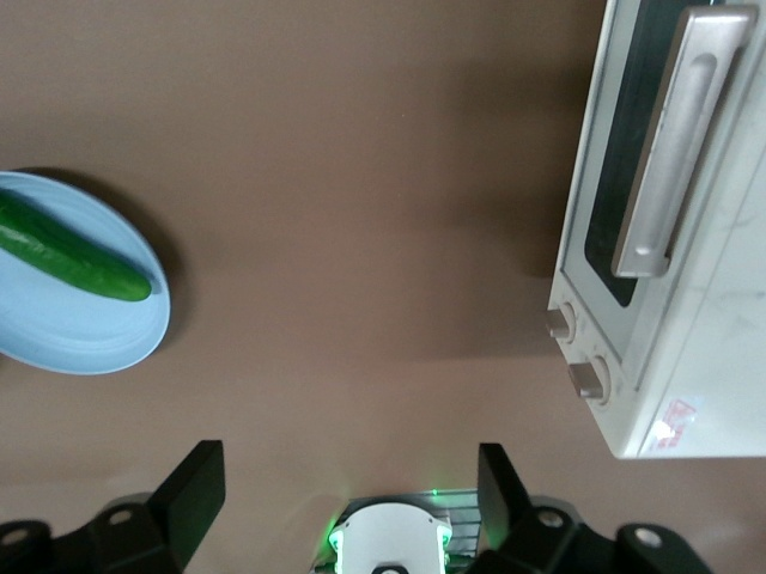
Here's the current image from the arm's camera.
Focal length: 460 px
Distance the end effector must still advance to draw even with the silver handle seen at x=711, y=32? Report lengths in cm. Leave out the unit.
6.5

Do I correct left or right to get aligned with the silver handle seen at x=711, y=32?
right

